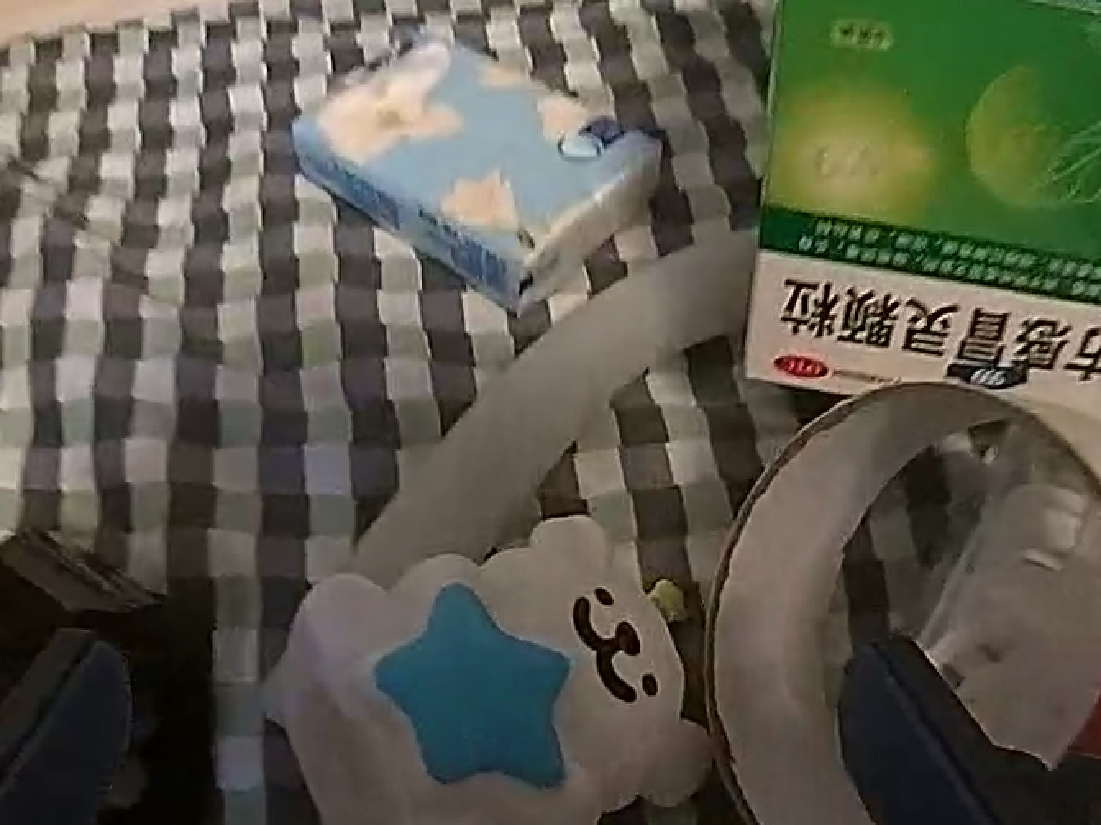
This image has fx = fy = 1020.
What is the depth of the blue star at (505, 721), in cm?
13.9
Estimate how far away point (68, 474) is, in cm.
20.4
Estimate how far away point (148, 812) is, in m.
0.156
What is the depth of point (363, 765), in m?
0.127
